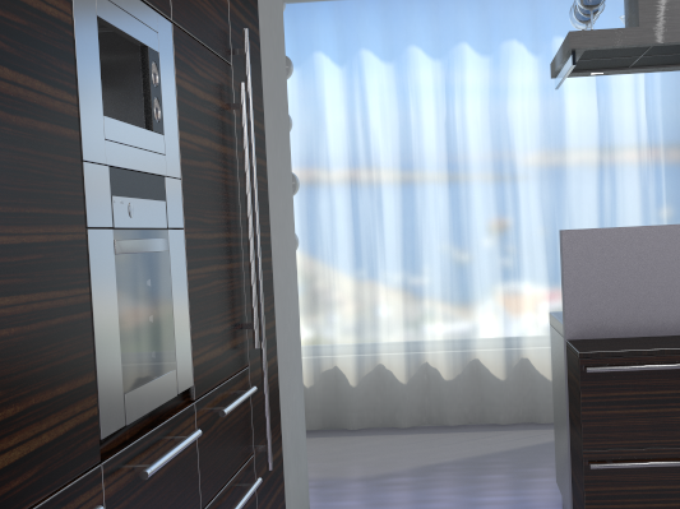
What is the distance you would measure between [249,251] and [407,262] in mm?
3897

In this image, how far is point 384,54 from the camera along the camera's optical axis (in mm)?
7521

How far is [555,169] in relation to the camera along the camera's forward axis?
7454mm

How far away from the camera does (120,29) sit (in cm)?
252

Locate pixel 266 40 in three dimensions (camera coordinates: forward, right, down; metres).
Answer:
(4.92, -0.32, -0.92)

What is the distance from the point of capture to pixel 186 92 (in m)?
3.12

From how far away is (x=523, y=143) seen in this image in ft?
24.5

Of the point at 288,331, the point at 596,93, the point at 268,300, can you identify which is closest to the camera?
the point at 268,300

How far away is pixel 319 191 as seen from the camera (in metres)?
7.65

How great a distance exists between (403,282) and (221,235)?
13.6 feet

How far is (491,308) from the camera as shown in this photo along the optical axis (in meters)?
7.50

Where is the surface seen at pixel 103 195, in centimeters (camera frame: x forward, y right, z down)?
(233, -48, -12)

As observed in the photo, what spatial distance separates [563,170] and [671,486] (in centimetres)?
370

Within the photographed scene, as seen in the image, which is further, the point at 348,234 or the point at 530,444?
the point at 348,234

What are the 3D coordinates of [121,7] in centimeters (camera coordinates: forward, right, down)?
(254, -48, -55)

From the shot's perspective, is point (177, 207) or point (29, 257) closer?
point (29, 257)

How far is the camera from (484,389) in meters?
7.55

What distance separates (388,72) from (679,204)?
2.10 m

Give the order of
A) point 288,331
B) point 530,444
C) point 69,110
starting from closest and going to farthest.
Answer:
point 69,110
point 288,331
point 530,444

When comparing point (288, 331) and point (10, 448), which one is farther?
point (288, 331)

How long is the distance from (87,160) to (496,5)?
18.5 feet

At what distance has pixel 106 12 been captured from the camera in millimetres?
2424

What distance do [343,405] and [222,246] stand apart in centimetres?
431
